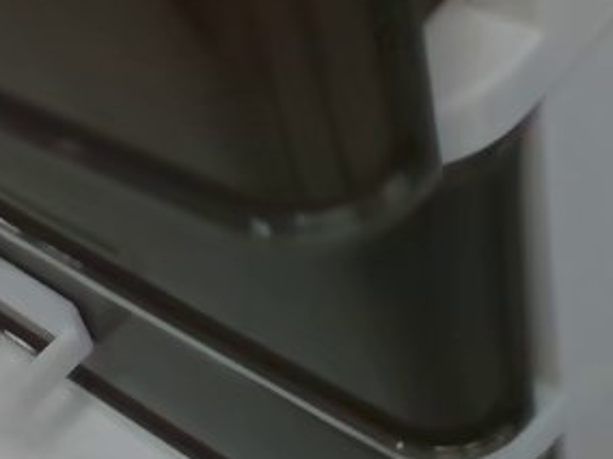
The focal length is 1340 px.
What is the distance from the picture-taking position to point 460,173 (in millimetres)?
179

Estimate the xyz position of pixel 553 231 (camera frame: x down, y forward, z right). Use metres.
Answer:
(0.000, 0.202, 0.036)

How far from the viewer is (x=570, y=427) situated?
0.820 ft

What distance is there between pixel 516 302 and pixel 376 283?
24mm

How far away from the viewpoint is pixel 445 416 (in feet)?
0.76

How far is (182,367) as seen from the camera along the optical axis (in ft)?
0.99

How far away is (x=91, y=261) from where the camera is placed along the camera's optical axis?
0.941ft

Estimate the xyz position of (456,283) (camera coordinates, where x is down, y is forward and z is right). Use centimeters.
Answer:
(0.8, 20.0, 2.2)

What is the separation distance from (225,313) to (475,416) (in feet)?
0.17

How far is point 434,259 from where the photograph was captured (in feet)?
0.64

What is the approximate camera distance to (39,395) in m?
0.33

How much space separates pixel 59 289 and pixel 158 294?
0.06 meters

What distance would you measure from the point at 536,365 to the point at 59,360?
0.465ft

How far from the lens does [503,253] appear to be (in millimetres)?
200

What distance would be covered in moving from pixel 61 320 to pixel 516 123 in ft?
0.58

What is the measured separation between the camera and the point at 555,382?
234 millimetres

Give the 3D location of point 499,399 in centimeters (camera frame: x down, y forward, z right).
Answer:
(2.9, 23.0, 3.3)

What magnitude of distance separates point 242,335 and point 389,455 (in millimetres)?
36
